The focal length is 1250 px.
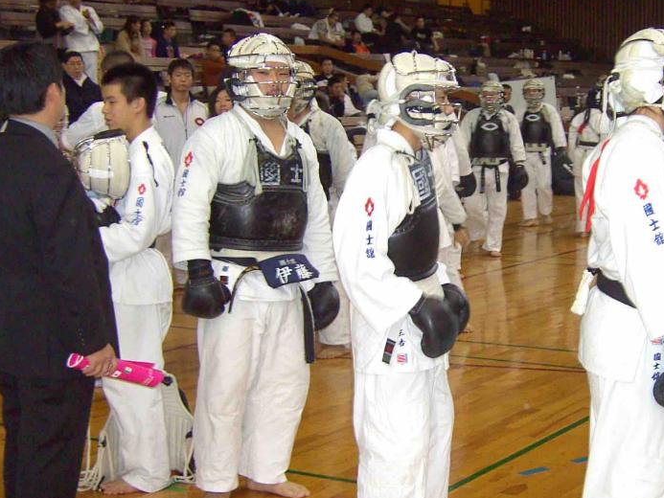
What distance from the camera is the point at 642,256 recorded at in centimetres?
352

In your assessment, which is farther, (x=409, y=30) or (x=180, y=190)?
(x=409, y=30)

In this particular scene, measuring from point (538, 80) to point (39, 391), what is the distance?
1241 cm

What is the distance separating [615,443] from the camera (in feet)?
12.0

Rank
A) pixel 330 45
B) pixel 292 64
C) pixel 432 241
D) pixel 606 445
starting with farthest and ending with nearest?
1. pixel 330 45
2. pixel 292 64
3. pixel 432 241
4. pixel 606 445

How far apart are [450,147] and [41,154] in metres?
6.93

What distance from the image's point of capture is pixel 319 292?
5.20 m

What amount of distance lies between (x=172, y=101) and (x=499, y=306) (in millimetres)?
2867

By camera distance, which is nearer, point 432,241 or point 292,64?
point 432,241

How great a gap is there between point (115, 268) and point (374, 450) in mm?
1671

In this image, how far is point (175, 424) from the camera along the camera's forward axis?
550 centimetres

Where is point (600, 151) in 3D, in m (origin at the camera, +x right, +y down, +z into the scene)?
(0.84, -0.30, 3.84)

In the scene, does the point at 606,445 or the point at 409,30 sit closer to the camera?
the point at 606,445

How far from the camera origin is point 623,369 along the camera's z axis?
3632 millimetres

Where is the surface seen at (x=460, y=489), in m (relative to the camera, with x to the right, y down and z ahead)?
(0.54, 1.01, 5.22)

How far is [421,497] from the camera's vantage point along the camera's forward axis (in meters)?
4.24

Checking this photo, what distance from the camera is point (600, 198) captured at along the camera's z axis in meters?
3.69

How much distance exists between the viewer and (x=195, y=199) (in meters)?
4.96

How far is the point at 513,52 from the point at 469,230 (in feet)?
42.0

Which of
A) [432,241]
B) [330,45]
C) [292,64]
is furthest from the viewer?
[330,45]

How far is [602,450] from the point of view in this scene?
3.67 metres

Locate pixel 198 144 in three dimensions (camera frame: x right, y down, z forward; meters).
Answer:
(-0.52, -0.42, 5.01)

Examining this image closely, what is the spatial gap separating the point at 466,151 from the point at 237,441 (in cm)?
693
